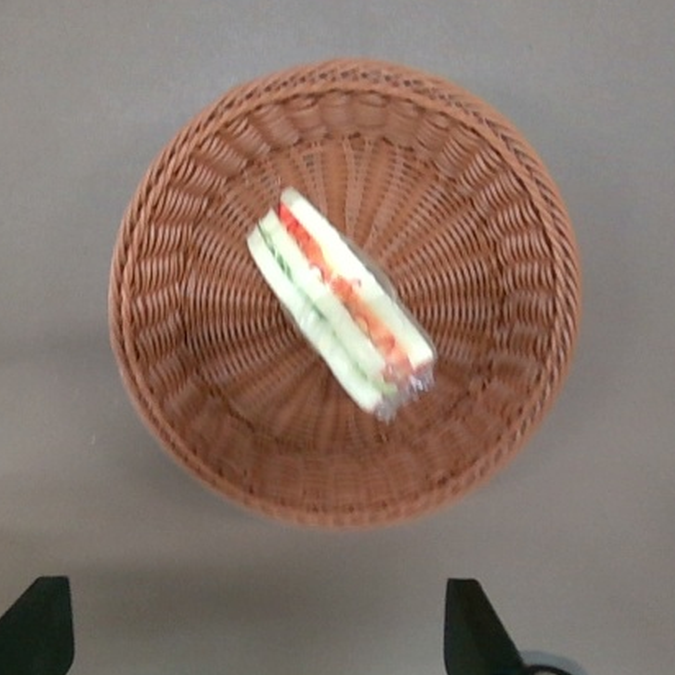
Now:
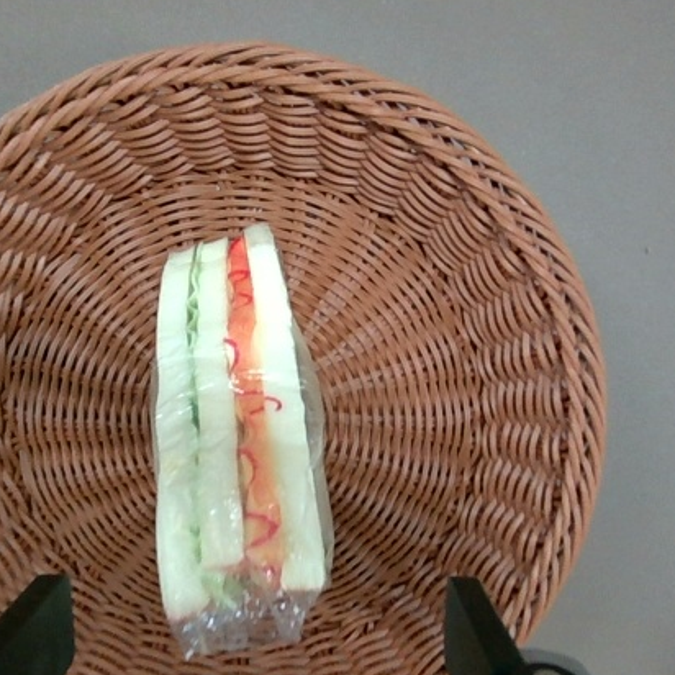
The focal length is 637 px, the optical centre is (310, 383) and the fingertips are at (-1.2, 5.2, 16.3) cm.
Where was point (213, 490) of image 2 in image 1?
[353, 341]
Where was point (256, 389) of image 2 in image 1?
[342, 281]
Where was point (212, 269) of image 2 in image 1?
[276, 232]
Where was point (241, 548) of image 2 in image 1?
[382, 359]
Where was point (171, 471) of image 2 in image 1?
[326, 346]
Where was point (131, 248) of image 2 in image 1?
[221, 247]
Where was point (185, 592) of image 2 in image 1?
[369, 394]
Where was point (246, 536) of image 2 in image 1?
[381, 353]
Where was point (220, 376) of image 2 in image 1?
[320, 287]
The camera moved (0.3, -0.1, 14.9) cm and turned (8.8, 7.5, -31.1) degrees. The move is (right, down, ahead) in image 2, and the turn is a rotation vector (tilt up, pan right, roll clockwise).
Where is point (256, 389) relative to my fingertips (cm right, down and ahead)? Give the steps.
Same point in image 1: (342, 281)
Lens distortion: small
With the camera's turn undone = (342, 281) rotated by (-8.8, -7.5, 31.1) degrees = (284, 384)
Parallax in x = 284 − 256 = 28 px
Pixels from centre = 284 − 310 = -26 px
Depth = (focal length × move right − pixels from centre × move ahead) ÷ parallax = (637 × 0.3 − (-26) × 14.9) ÷ 28 = (191.1 − (-387.4)) ÷ 28 = 578.5 ÷ 28 = 20.7 cm
Right of the camera = (x − centre x) × depth ÷ focal length = (256 − 310) × 20.7 ÷ 637 = -1.8 cm
Down from the camera = (y − centre y) × depth ÷ focal length = (389 − 383) × 20.7 ÷ 637 = 0.2 cm
Offset = (right, down, depth) − fingertips = (-1.8, 0.2, 20.7) − (-1.2, 5.2, 16.3) = (-0.6, -5.0, 4.4) cm
If I closed now, would that point be between the fingertips? no
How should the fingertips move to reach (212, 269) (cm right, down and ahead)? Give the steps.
Same point in image 1: (276, 232)
Lens distortion: small
With the camera's turn undone = (276, 232) rotated by (-8.8, -7.5, 31.1) degrees = (254, 309)
Parallax in x = 254 − 212 = 42 px
Pixels from centre = 254 − 310 = -56 px
Depth = (focal length × move right − pixels from centre × move ahead) ÷ parallax = (637 × 0.3 − (-56) × 14.9) ÷ 42 = (191.1 − (-834.4)) ÷ 42 = 1025.5 ÷ 42 = 24.4 cm
Right of the camera = (x − centre x) × depth ÷ focal length = (212 − 310) × 24.4 ÷ 637 = -3.8 cm
Down from the camera = (y − centre y) × depth ÷ focal length = (269 − 383) × 24.4 ÷ 637 = -4.4 cm
Offset = (right, down, depth) − fingertips = (-3.8, -4.4, 24.4) − (-1.2, 5.2, 16.3) = (-2.6, -9.6, 8.1) cm
If I closed now, would that point be between the fingertips? no
